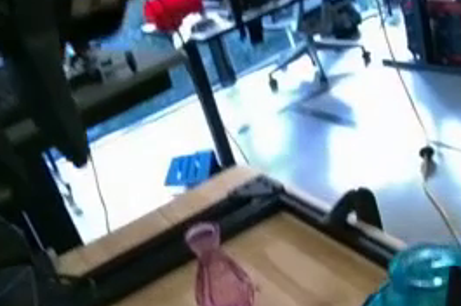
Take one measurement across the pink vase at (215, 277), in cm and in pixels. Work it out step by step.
Actual size ≈ 5.2 cm
Opposite edges: (194, 291), (237, 264)
Size in the image = √((237 - 194)² + (291 - 264)²) = 51 px
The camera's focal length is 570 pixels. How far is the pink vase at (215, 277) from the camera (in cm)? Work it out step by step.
Distance from the camera = focal length · actual size / size in the image = 570 · 5.2 / 51 = 58.1 cm
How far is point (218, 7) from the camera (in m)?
2.59
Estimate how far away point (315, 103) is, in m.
3.39
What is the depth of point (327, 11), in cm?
357.9
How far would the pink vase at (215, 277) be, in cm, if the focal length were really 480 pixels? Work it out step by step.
Distance from the camera = focal length · actual size / size in the image = 480 · 5.2 / 51 = 48.9 cm
